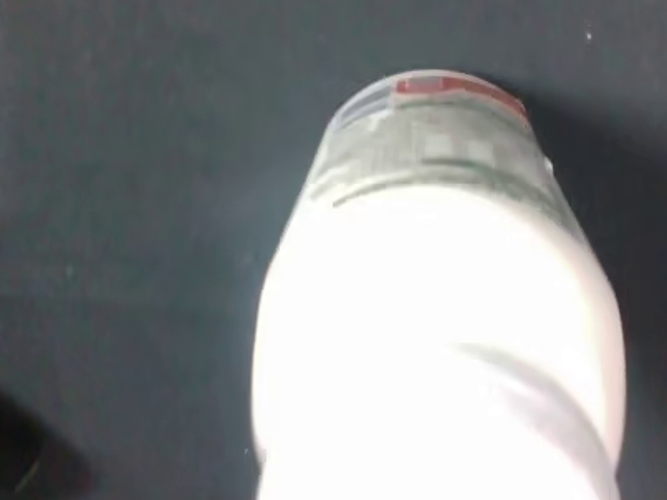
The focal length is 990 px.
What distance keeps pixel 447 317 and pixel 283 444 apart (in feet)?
0.084

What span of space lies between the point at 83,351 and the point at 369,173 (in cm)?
14.4

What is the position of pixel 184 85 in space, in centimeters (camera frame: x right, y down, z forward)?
(-3.7, -4.1, 24.5)

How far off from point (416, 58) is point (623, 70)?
4.9 cm

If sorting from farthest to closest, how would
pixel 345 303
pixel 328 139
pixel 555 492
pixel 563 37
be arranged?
pixel 563 37 → pixel 328 139 → pixel 345 303 → pixel 555 492

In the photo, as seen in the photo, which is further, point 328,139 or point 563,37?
point 563,37

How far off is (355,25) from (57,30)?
0.240ft

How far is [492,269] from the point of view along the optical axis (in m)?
0.131

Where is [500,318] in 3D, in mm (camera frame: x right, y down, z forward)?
(21, 9, 126)

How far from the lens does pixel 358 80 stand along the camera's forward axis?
24.2 centimetres

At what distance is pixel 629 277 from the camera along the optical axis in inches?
9.89

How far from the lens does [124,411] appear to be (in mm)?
274

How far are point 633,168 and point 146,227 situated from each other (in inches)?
4.83

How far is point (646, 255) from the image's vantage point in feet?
0.818

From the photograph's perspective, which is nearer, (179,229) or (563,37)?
(563,37)

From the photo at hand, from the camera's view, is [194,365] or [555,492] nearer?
[555,492]

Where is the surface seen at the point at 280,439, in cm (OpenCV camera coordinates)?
(-0.6, 2.3, 12.0)

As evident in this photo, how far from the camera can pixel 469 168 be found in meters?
0.149

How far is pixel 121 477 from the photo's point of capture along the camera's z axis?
11.03 inches

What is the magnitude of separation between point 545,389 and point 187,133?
0.503 ft

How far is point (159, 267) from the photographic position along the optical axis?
0.260 m

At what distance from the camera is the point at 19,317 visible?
267 millimetres

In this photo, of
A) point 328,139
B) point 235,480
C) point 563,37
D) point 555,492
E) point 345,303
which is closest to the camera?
point 555,492
